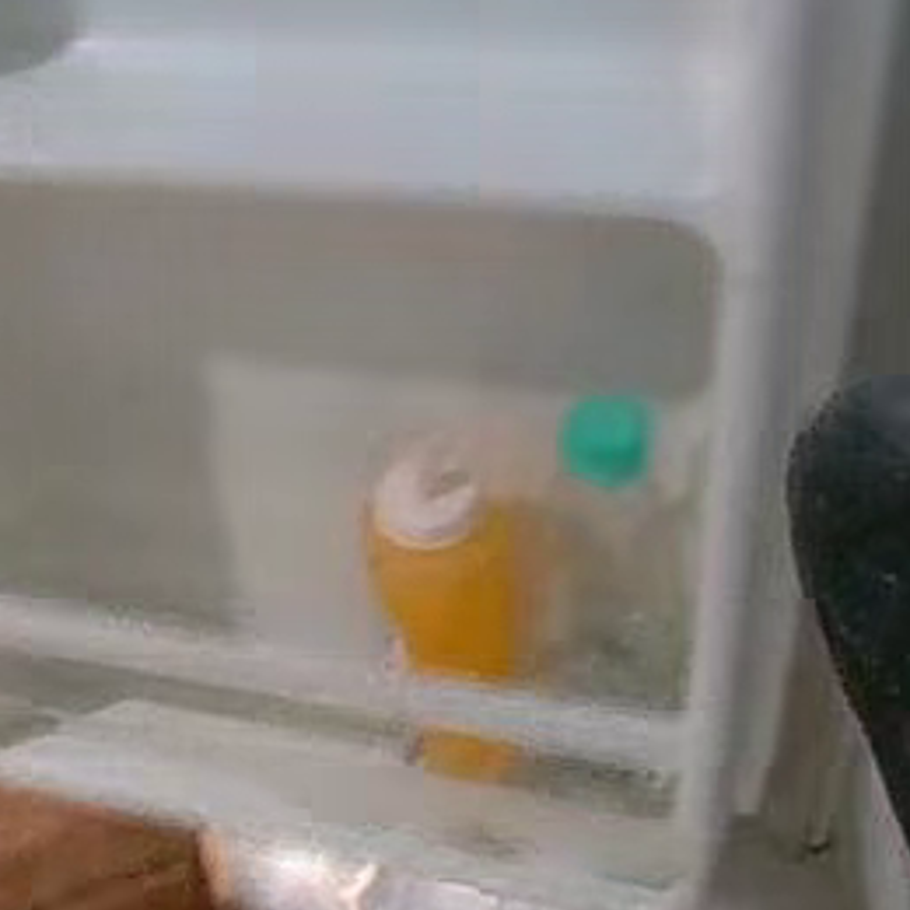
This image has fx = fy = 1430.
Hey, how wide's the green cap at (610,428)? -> 2.9cm
